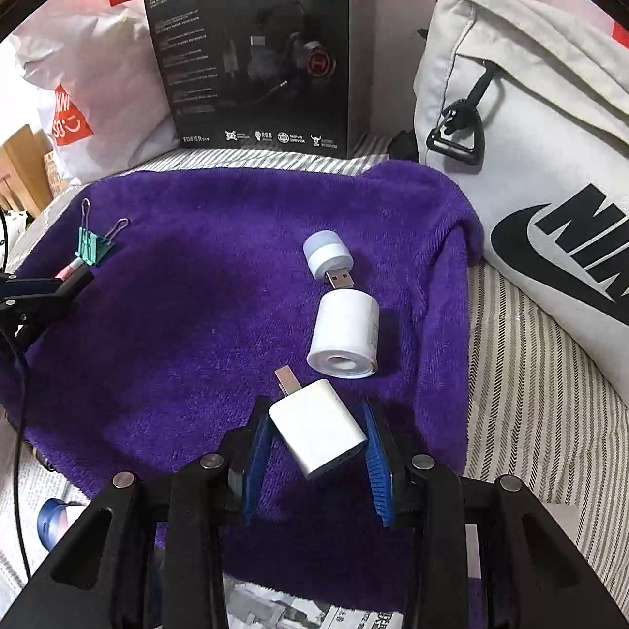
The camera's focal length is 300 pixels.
Q: If the image were spun half a turn in its own plane, would the teal binder clip at pixel [92, 247] lie to the right or left of the white plug adapter at pixel [317, 425]?
A: right
Q: If the teal binder clip at pixel [92, 247] stays put and the small USB lamp at pixel [326, 256] is nudged so they separate, which way is the small USB lamp at pixel [326, 256] nudged, right or left, as the camera sees it?
A: right
Q: First claim: the white cylinder at pixel [345, 335] is closer to the camera than the teal binder clip at pixel [92, 247]. Second claim: the teal binder clip at pixel [92, 247] is closer to the camera than the white cylinder at pixel [345, 335]. Which should be accepted, the second claim or the first claim?
A: the first claim
